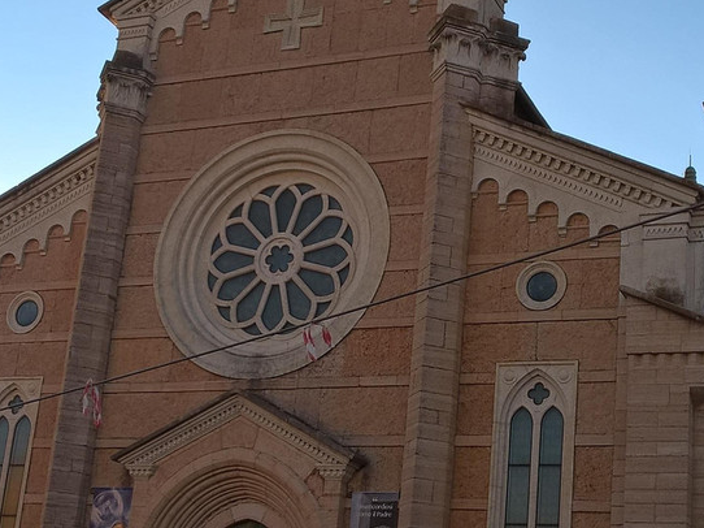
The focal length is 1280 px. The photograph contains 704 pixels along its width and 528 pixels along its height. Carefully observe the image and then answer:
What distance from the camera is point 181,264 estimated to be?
21.8 meters

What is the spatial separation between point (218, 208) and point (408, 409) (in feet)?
18.1

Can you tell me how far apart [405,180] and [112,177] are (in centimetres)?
538

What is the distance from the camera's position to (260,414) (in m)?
19.3

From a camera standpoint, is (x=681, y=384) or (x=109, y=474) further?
(x=109, y=474)

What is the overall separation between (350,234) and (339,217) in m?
0.38

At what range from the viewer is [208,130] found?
73.4ft

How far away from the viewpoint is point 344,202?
20.9 meters

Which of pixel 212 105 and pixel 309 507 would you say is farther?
pixel 212 105

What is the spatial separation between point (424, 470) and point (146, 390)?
5363 millimetres

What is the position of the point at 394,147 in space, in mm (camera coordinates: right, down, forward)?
(681, -1861, 20677)

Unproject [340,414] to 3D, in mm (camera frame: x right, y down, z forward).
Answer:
(-165, 2256, 19278)

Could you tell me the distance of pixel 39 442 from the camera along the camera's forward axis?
21.4m

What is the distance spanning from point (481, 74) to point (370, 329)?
4444mm

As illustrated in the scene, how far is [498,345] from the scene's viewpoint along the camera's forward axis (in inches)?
736

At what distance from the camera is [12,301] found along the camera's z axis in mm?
22858

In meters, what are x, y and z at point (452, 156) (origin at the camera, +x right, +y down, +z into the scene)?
(1.55, -1.64, 19.76)

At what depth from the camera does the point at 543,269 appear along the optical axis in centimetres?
1884

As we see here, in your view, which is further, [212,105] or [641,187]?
[212,105]

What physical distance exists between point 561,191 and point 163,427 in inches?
282

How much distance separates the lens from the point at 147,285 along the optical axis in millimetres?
21821
